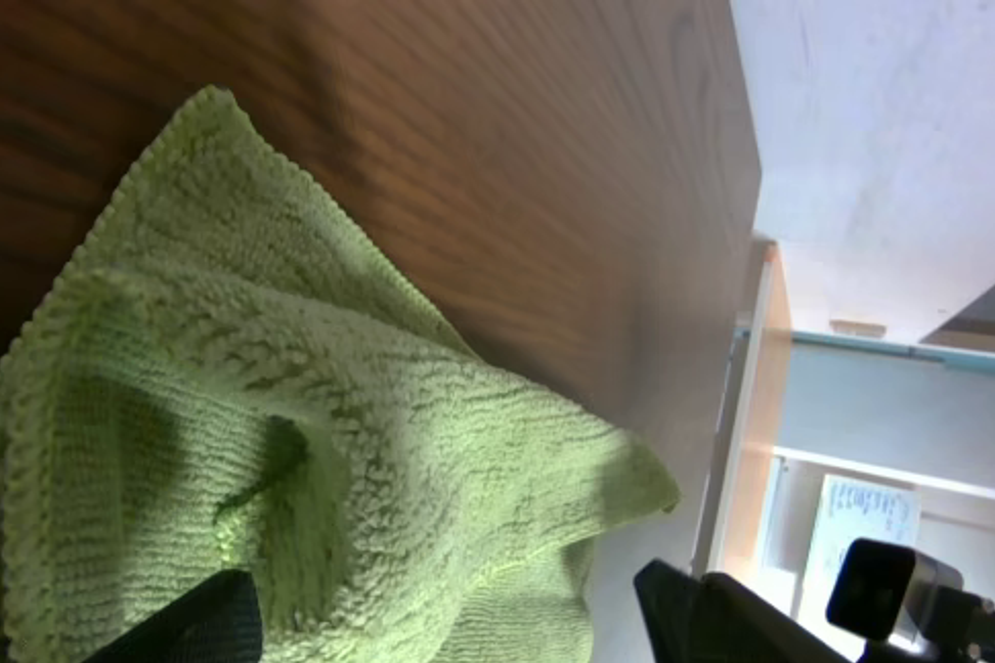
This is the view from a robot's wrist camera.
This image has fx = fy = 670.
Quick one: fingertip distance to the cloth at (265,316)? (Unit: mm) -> Distance from the fingertips to the cloth at (265,316): 50 millimetres.
